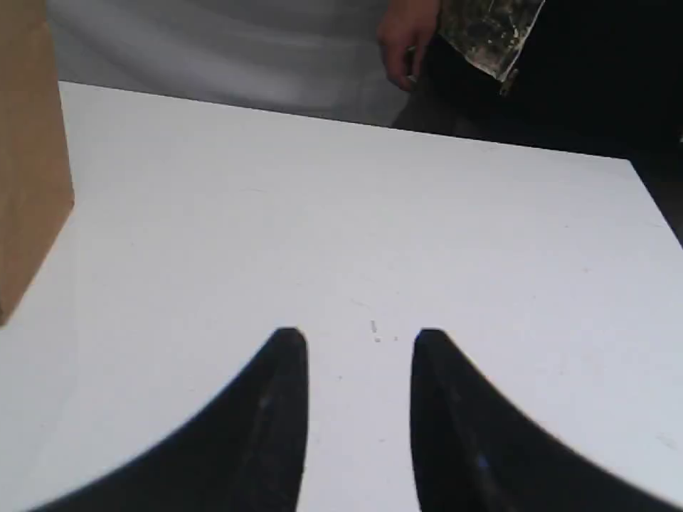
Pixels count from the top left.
**Tell me the distance from the viewpoint to the spot at pixel x=516, y=313. In mm, please. Digits only.**
398

**What's the camera-distance offset of the spot at pixel x=359, y=151 beyond the spot at pixel x=21, y=164 in mm? Digits only.**
214

**Is the spot at pixel x=662, y=257 nearer than 920 millimeters to the camera or not? Answer yes or no.**
Yes.

**What is the depth value of the spot at pixel x=456, y=405 in mm? Digits only.**
88

**Calculate the distance from the spot at pixel x=516, y=313 to the spot at pixel x=662, y=257. In mm, please. Digits only.**
158

**Estimate the distance from the camera to the spot at pixel x=99, y=490. In mm, please. Digits only.**
67

**In the actual world, the spot at pixel x=21, y=164 is how far from the spot at pixel x=80, y=422 in mm? Digits only.**
137

**Distance from camera to the spot at pixel x=80, y=422: does it exceed 100 millimeters? Answer yes or no.**
Yes.

